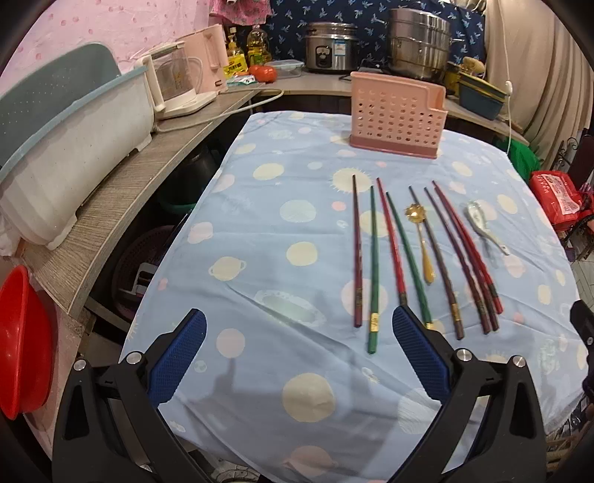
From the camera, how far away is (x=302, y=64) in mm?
733

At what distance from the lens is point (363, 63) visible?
0.947 metres

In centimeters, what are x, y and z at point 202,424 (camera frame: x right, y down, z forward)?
(-8.7, 16.8, 14.5)

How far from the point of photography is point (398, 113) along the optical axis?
0.333 m

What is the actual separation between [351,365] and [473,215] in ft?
0.945

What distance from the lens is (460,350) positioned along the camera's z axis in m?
0.063

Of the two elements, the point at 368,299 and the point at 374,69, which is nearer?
the point at 368,299

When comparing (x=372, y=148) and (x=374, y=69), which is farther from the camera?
(x=374, y=69)

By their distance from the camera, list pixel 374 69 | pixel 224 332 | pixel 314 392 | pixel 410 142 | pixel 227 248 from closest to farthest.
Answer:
pixel 314 392 → pixel 224 332 → pixel 227 248 → pixel 410 142 → pixel 374 69

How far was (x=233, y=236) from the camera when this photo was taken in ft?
0.940

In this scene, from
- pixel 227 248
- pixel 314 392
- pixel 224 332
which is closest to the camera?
pixel 314 392

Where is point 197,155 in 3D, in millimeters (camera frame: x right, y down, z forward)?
(-288, -245, 580)

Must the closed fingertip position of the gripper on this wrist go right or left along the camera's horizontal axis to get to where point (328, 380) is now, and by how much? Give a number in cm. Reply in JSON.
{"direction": "right", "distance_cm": 2.7}

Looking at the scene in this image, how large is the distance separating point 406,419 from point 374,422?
0.100 feet

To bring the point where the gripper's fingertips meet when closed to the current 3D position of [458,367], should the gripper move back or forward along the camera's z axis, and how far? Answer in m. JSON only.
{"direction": "back", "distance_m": 0.073}

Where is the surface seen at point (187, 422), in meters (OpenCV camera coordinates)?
(-0.103, 0.170, 0.144)

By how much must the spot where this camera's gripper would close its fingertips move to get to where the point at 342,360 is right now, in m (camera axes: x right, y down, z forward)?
(0.040, 0.072, 0.052)

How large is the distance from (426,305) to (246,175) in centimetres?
33.2

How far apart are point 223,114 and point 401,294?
468mm

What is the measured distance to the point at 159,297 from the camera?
241 millimetres

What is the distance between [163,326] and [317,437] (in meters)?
0.199

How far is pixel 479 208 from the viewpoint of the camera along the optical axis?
0.286m

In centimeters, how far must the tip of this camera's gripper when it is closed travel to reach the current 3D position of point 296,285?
10.6

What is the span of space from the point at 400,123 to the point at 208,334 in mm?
444

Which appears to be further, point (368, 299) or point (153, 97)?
point (153, 97)

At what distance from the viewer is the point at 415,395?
15.0 centimetres

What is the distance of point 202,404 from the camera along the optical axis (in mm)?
159
